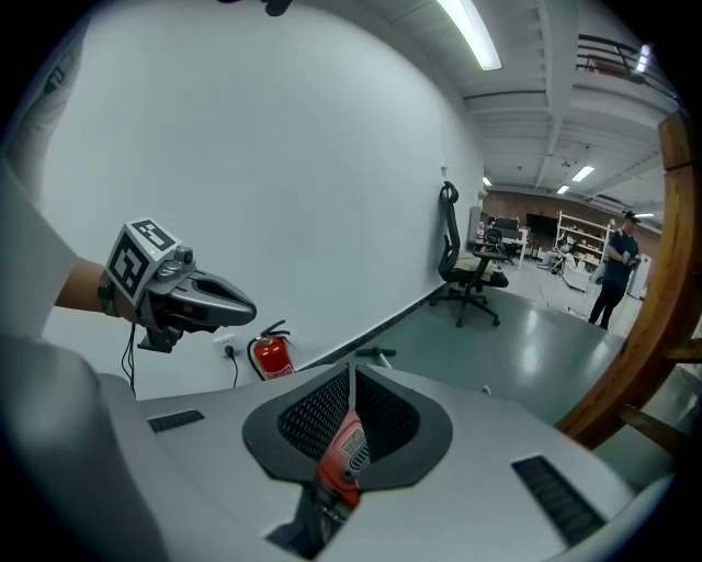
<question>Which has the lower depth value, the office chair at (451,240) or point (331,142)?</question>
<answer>point (331,142)</answer>
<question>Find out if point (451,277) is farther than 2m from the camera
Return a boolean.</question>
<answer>false</answer>
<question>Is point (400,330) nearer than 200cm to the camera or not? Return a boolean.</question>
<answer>true</answer>
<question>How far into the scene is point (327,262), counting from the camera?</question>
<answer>76.2cm</answer>
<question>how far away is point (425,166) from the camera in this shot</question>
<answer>102.0cm</answer>
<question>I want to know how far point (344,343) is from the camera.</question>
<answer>100.7cm</answer>
